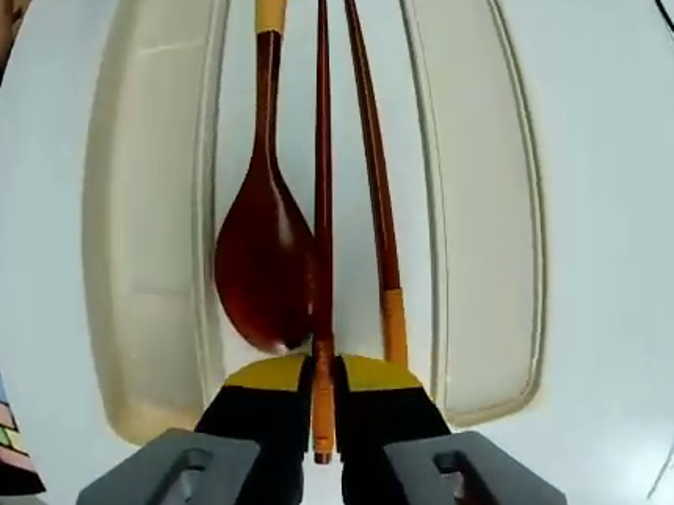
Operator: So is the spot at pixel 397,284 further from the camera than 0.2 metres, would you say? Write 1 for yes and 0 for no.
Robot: 0
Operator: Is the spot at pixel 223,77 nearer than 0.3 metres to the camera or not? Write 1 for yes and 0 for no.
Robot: 1
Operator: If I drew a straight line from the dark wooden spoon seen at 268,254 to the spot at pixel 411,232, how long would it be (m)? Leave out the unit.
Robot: 0.055
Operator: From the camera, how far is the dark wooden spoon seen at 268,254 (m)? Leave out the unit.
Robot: 0.116
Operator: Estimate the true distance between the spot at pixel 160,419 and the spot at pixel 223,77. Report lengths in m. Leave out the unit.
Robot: 0.152
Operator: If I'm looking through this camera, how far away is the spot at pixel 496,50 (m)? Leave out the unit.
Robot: 0.125
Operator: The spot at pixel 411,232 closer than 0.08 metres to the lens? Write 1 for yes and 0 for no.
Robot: 0
